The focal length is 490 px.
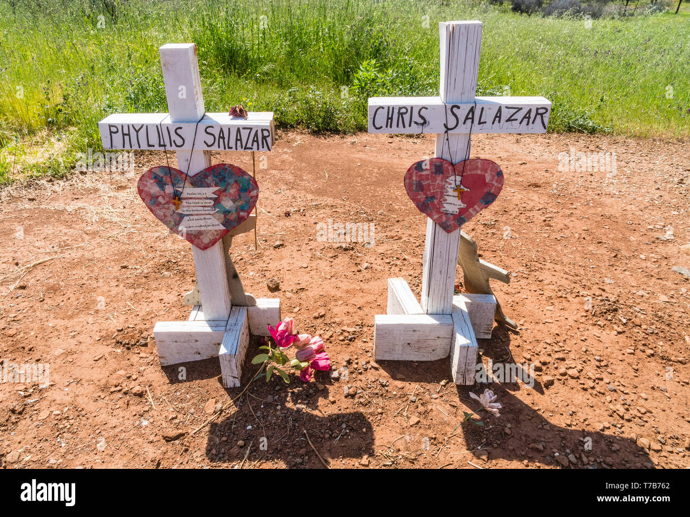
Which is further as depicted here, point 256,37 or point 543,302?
point 256,37

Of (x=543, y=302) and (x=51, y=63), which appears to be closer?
(x=543, y=302)

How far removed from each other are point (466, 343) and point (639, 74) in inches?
293

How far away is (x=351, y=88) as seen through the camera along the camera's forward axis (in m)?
6.48

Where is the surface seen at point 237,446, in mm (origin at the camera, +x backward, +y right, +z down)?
(-2190, -483, 850)

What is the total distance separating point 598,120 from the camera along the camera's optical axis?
20.6 feet

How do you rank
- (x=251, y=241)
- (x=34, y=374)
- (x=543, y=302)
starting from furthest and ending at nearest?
(x=251, y=241) → (x=543, y=302) → (x=34, y=374)

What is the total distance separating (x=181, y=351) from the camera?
2.59 metres

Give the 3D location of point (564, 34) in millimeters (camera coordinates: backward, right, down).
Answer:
(-10279, 4650, -4734)

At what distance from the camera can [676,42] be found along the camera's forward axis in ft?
33.9

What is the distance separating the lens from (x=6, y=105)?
5.65 meters

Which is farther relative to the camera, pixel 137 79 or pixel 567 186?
pixel 137 79

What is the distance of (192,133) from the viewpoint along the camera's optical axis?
2.15 metres

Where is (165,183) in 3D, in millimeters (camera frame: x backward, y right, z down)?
(-2266, -838, -352)

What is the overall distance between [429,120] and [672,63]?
335 inches

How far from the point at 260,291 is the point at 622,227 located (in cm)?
304

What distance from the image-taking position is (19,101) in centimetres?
570

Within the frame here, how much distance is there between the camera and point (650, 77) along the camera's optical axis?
7.51m

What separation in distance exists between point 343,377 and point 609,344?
5.14 ft

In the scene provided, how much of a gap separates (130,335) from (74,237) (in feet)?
4.84

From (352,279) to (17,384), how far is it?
6.62ft

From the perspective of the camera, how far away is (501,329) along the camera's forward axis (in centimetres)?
293
